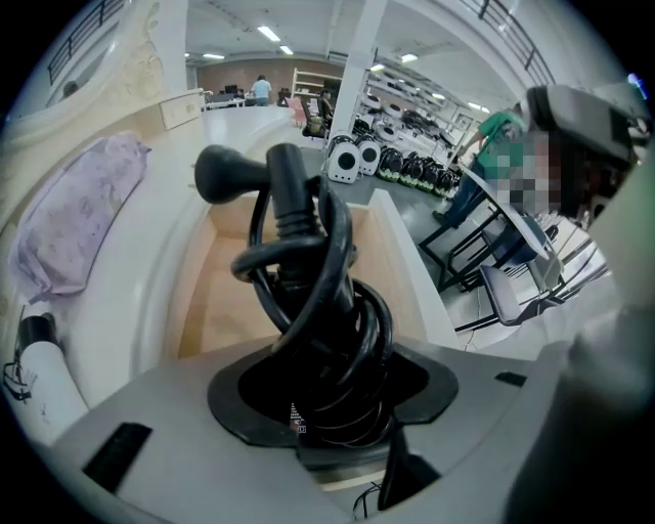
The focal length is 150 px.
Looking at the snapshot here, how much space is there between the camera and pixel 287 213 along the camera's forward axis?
0.246 ft

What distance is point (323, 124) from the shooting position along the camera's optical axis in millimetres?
2244

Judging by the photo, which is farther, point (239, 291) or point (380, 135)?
point (380, 135)

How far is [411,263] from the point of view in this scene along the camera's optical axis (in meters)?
0.15

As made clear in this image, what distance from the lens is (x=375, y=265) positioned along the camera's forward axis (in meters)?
0.20

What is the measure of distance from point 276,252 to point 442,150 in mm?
3712

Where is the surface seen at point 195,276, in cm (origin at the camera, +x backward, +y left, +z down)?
(-18.3, 19.6, 2.4)

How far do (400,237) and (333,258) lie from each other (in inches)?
5.18

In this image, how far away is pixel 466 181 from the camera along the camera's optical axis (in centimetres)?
137.4

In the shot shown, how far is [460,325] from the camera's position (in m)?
1.00

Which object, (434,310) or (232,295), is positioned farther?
(232,295)

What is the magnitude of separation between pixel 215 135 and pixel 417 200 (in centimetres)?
233.5

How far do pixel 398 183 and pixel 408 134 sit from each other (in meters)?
1.05

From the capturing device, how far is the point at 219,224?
22.2cm

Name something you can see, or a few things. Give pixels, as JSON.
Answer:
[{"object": "hair dryer", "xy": [307, 275]}]

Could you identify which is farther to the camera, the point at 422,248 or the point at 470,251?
the point at 470,251

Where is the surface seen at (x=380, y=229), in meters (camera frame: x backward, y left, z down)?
(-0.199, -0.066, -0.041)

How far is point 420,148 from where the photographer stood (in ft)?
7.18
